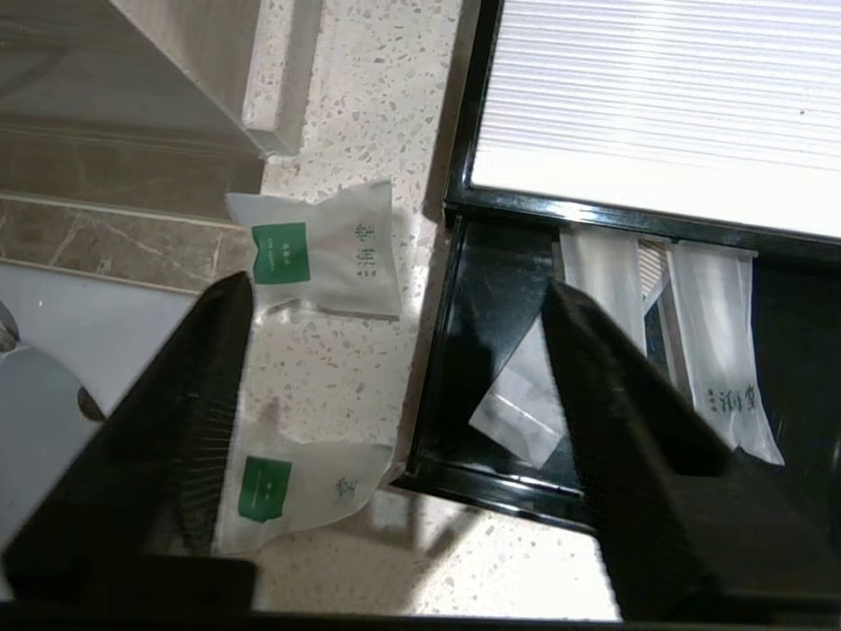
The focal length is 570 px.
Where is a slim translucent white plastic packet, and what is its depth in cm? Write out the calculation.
Location: (325, 265)
Opposite edges: (254, 259), (392, 248)
Size in the image = √((392 − 254)² + (259 − 248)²) = 138 px
Actual size ≈ 6.5 cm
Depth = focal length × actual size ÷ size in the image = 570 × 6.5 ÷ 138 = 26.8 cm
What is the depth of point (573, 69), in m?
0.241
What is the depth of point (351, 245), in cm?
26.9
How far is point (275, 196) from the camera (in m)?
0.280
